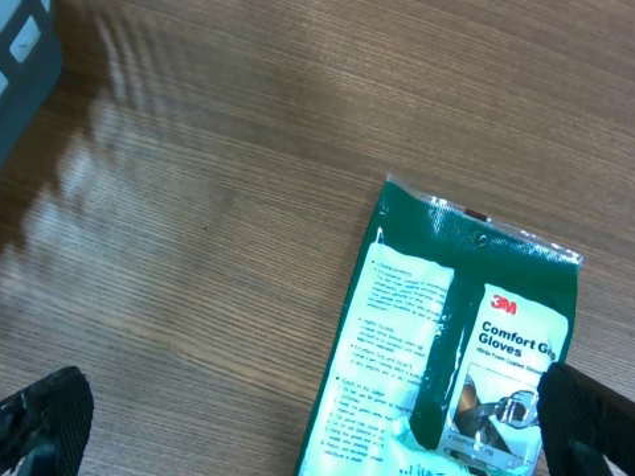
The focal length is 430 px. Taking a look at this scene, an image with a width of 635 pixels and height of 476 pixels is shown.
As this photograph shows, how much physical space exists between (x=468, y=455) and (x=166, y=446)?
6.28 inches

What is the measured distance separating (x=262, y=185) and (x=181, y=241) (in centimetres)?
5.7

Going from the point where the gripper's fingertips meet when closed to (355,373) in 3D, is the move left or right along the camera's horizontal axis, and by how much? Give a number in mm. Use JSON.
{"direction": "right", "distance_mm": 21}

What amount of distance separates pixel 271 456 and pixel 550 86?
30.5 cm

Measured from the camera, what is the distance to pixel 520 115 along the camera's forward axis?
296 mm

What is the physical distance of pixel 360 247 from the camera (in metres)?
0.256

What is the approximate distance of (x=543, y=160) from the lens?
0.291 metres

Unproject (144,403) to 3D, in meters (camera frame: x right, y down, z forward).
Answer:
(-0.091, 0.088, 0.225)

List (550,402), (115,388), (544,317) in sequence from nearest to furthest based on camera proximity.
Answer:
(550,402), (115,388), (544,317)

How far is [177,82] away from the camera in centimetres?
26.8

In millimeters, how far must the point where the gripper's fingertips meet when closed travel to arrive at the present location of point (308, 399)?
152

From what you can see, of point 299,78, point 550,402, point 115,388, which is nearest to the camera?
point 550,402

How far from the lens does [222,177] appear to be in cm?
25.8

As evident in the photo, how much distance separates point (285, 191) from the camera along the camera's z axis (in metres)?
0.262

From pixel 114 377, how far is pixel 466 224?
222 mm

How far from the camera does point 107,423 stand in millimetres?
221

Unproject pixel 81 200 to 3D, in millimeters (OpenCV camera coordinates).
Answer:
(-135, -22, 244)

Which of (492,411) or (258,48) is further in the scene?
(258,48)

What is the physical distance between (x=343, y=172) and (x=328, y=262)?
0.058m

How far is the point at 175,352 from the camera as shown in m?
0.233

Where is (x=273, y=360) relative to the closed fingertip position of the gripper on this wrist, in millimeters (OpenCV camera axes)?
(-24, 34, 144)

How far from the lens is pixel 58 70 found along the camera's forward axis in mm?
252

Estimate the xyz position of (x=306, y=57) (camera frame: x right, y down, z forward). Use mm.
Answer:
(-7, -119, 284)

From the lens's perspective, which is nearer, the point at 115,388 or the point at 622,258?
the point at 115,388

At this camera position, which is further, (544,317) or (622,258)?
(622,258)

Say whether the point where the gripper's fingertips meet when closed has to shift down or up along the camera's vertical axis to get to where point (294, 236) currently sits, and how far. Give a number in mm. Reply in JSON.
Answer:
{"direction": "up", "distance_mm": 35}

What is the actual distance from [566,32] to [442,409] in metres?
0.286
